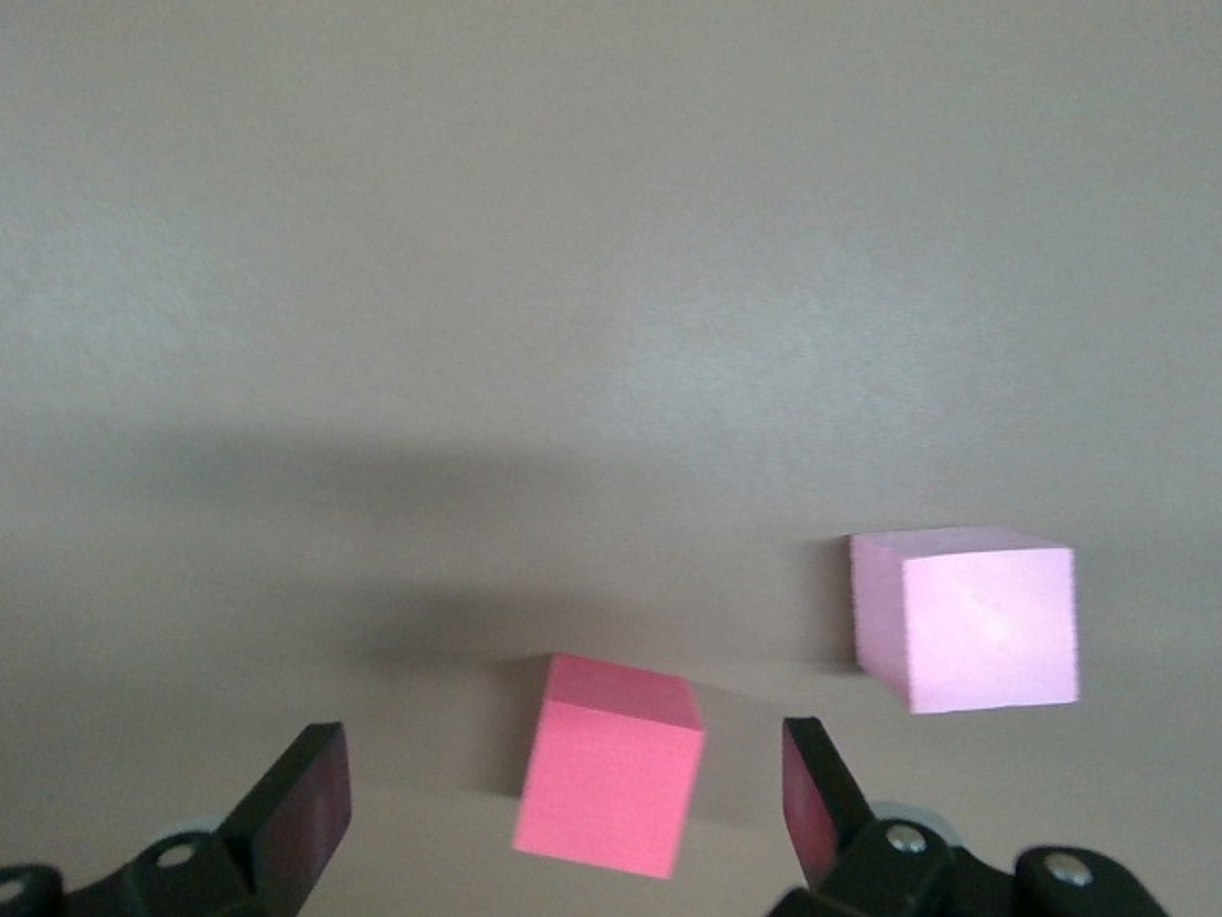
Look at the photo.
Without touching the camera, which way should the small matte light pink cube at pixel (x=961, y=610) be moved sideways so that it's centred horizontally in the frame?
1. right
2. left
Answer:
2
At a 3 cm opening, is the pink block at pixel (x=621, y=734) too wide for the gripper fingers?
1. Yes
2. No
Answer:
1
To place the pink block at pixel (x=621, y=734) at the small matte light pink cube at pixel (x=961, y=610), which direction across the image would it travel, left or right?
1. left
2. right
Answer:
2
